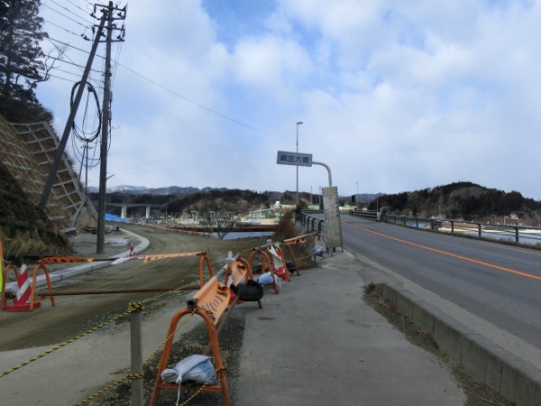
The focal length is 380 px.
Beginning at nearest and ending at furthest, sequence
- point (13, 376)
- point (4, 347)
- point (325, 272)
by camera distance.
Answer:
point (13, 376) → point (4, 347) → point (325, 272)

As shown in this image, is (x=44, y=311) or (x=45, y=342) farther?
(x=44, y=311)

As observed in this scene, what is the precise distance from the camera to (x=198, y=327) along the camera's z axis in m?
5.64

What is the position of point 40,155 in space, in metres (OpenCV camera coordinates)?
(-16.48, -3.39, 27.27)

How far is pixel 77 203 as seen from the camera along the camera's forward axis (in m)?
27.9

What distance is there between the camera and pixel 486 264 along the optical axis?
11.9 meters

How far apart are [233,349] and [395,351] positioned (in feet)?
6.35

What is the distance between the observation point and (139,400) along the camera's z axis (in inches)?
112

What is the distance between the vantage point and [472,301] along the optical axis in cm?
718

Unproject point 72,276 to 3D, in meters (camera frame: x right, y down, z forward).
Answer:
(-5.87, 2.18, 11.31)

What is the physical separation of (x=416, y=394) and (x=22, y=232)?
47.5 feet

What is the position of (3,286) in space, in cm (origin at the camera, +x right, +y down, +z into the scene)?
(-506, 158, 721)

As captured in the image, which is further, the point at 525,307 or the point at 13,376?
the point at 525,307

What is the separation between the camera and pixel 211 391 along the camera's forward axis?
315 cm

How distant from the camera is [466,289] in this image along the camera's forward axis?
8320 mm

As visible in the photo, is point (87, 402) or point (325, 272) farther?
point (325, 272)

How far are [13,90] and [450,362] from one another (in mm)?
41197

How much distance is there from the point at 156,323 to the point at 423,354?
3.98m

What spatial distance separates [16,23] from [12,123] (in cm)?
1185

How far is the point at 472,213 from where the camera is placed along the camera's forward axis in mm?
76188

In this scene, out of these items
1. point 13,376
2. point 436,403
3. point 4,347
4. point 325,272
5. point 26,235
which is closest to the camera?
point 436,403

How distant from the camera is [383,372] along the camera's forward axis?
12.8ft

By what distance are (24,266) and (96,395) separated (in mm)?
4777
